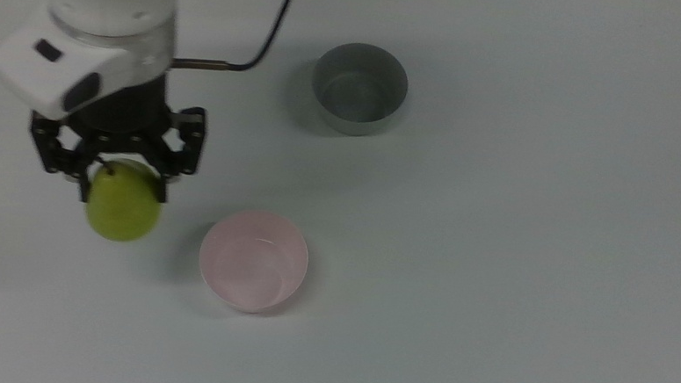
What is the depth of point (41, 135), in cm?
63.4
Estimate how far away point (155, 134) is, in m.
0.646
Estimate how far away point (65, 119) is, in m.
0.631
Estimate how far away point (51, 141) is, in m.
0.641
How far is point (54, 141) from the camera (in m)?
0.649
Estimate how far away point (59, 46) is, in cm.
52.3
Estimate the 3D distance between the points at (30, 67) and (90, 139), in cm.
12.7
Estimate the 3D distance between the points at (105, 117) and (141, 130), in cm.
5.4
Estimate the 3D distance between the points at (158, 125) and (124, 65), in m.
0.106
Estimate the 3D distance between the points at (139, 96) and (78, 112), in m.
0.054
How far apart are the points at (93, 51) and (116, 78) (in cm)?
2.7
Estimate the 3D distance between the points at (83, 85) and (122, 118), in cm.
6.7
